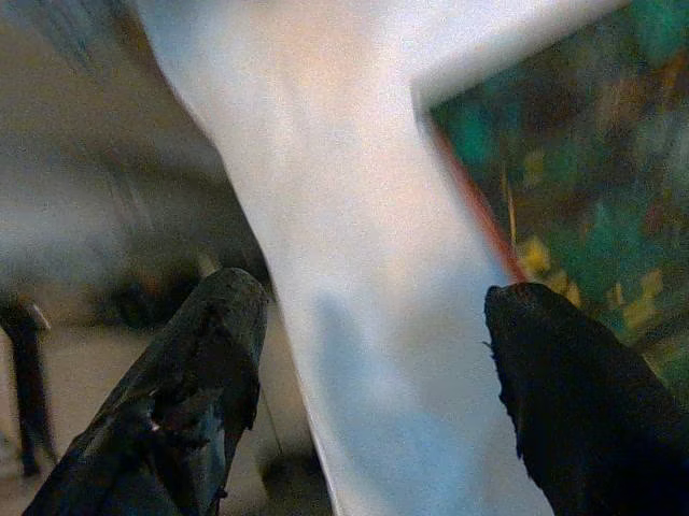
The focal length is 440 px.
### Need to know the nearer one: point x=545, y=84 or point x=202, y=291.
point x=202, y=291

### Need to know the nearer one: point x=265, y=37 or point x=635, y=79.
point x=635, y=79

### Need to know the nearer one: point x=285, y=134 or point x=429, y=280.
point x=429, y=280

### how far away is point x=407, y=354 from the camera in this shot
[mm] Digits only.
143

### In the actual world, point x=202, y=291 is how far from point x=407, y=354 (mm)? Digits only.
82

